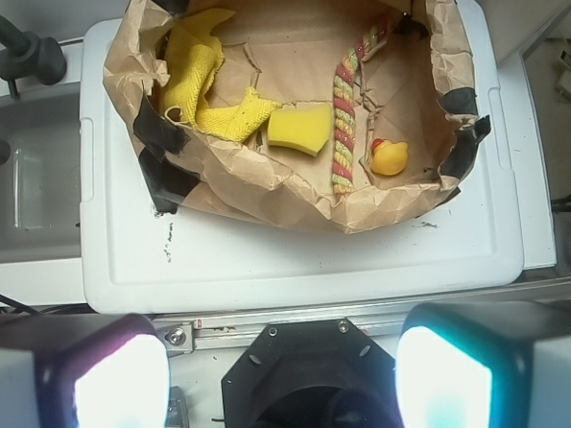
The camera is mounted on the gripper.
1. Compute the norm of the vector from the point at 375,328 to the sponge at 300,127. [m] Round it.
0.21 m.
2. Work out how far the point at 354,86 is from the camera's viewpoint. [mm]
323 mm.
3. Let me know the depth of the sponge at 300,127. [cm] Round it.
30 cm.
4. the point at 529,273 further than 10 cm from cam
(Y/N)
Y.
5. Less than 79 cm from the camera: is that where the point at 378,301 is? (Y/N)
Y.
